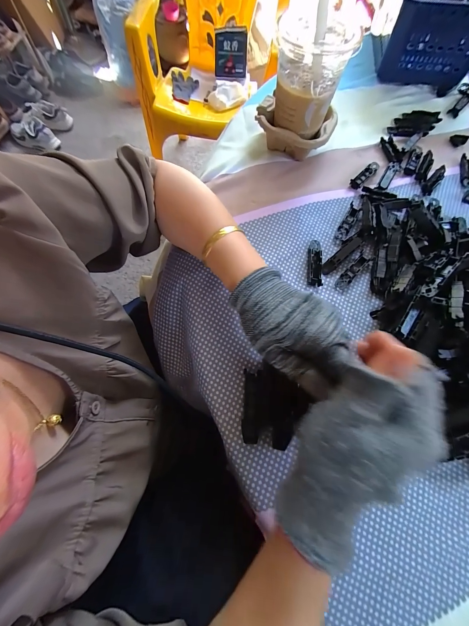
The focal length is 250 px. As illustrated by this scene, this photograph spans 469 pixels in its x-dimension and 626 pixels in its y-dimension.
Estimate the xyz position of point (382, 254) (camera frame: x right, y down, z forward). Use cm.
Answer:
(18.5, -7.3, 31.0)

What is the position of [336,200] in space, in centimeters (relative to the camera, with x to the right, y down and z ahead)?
(14.6, -16.1, 35.4)

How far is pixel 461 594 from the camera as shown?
0.709 ft

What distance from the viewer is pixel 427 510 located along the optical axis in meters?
0.235

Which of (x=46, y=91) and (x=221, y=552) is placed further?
(x=46, y=91)

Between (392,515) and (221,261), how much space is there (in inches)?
11.30

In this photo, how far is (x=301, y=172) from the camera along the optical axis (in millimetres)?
362

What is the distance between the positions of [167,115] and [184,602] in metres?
1.413

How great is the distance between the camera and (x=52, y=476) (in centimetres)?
19.5

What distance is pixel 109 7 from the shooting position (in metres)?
1.380

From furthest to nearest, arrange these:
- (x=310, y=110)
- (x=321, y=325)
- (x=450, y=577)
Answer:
(x=310, y=110) > (x=450, y=577) > (x=321, y=325)

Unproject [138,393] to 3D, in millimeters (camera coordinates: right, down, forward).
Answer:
(-112, 94, 288)

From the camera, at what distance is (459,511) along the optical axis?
0.236m

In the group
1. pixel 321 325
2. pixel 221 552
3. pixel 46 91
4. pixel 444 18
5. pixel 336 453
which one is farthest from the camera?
pixel 46 91

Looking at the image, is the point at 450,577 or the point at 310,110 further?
the point at 310,110

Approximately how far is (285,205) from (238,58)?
129.6 cm

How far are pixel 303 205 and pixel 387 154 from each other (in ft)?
0.589

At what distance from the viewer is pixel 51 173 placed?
20.7cm

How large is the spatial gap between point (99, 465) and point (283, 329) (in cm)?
21.1

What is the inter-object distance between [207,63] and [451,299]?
5.079ft

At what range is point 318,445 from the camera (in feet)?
0.483

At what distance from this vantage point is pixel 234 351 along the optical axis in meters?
0.273

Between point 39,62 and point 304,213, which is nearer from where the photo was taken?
point 304,213
